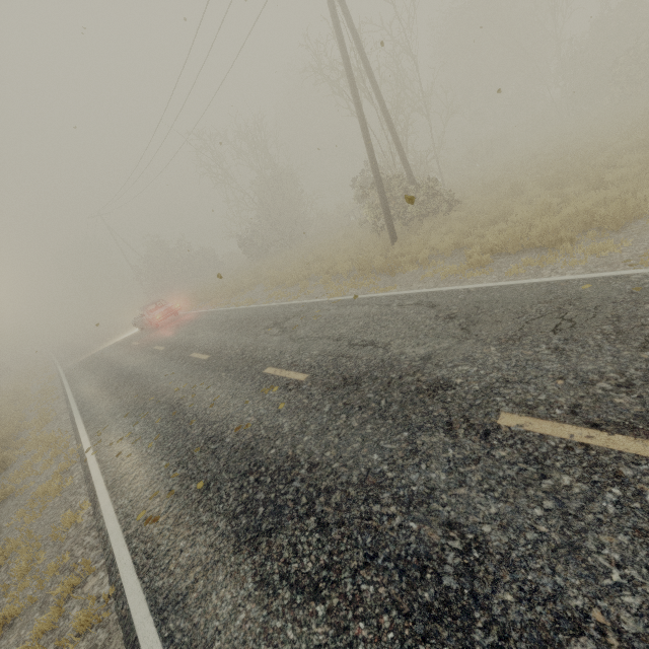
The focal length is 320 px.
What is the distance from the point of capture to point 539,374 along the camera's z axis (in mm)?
3832

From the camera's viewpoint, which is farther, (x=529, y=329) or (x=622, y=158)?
(x=622, y=158)

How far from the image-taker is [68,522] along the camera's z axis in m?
5.61

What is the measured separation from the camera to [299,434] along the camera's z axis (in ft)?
15.7

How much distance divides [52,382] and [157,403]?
17.2 meters

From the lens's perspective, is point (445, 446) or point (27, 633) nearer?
point (445, 446)

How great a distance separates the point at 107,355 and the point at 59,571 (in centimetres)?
1624

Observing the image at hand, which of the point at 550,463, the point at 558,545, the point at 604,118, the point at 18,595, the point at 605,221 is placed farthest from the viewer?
the point at 604,118

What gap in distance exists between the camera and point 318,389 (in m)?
5.61

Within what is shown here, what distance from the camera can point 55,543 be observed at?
5465 millimetres

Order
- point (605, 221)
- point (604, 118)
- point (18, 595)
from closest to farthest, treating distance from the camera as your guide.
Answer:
point (18, 595)
point (605, 221)
point (604, 118)

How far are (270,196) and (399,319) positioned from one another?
985 inches

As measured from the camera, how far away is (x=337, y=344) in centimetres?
693

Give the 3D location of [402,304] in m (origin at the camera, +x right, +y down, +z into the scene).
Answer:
(1.79, -0.46, 7.48)

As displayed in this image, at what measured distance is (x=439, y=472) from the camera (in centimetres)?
328

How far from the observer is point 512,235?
7.66 metres

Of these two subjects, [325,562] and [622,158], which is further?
[622,158]

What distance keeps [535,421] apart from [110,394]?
12.5 m

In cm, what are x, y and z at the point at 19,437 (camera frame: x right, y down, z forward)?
(-1150, 427, 1224)

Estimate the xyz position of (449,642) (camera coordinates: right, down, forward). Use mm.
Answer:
(842, 2137, 2182)

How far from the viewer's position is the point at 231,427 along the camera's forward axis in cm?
579

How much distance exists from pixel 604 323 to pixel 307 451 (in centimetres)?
419
